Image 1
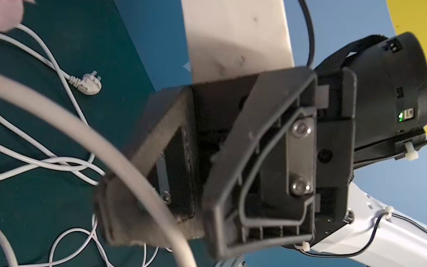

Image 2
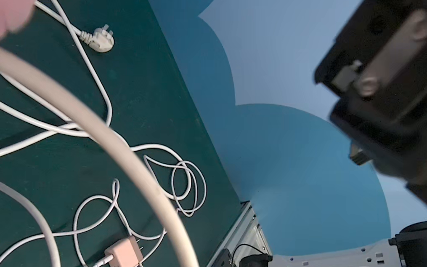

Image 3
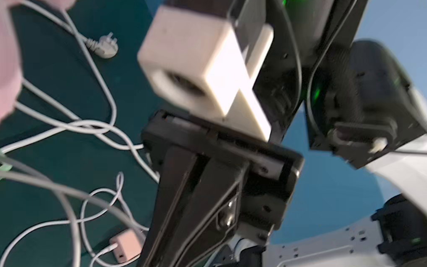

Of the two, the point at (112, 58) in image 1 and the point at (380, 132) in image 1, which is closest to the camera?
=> the point at (380, 132) in image 1
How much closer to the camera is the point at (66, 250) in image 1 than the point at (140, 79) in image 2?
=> 21.9cm
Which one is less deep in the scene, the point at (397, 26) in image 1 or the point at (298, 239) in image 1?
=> the point at (298, 239) in image 1
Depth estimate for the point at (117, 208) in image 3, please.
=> 43.3cm
